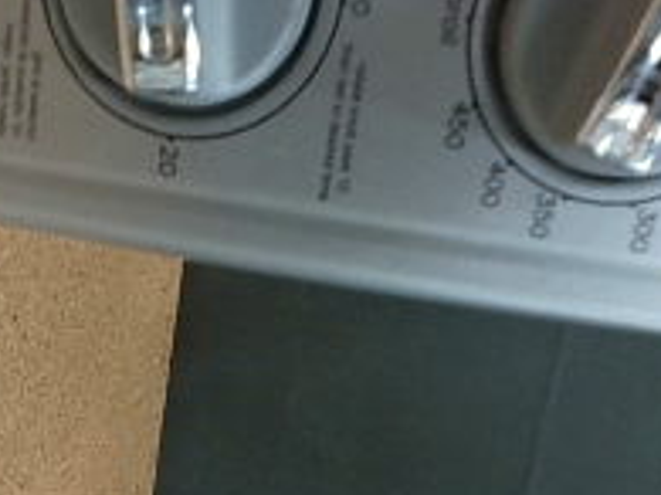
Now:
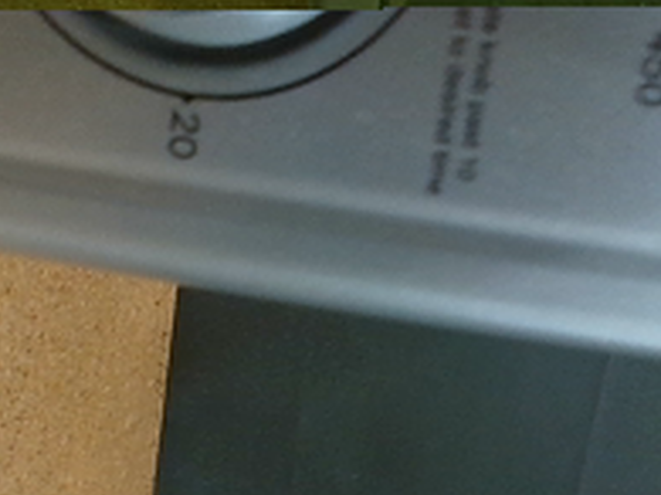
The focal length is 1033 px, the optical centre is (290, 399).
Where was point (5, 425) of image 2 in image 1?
[30, 388]
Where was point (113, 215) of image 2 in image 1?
[123, 210]
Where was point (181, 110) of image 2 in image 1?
[167, 145]
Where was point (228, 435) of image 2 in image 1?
[225, 410]
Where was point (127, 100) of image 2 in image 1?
[132, 138]
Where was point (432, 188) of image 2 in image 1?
[321, 196]
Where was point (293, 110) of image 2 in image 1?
[236, 146]
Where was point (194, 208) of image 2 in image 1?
[174, 206]
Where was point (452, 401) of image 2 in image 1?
[423, 381]
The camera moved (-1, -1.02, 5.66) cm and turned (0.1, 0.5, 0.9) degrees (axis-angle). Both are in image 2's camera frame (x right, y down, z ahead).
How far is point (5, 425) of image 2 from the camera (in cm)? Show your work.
Match in image 1: (30, 388)
Lens distortion: small
With the camera's turn undone = (30, 388) rotated by (-0.1, -0.5, -0.9) degrees = (20, 394)
Parallax in y = 394 - 425 = -31 px
Pixels from centre = 394 - 399 = -5 px
Depth = (focal length * move down - pixels from centre * move ahead) / parallax = (1033 * (-1.02) - (-5) * 5.66) / (-31) = (-1053.66 - (-28.3)) / (-31) = -1025.36 / (-31) = 33.1 cm
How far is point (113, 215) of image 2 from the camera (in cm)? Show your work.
Match in image 1: (123, 210)
Lens distortion: small
With the camera's turn undone = (123, 210) rotated by (-0.1, -0.5, -0.9) degrees = (111, 214)
Parallax in x = 111 - 113 = -2 px, too small to triangulate
Depth by eye ~ 9.8 cm
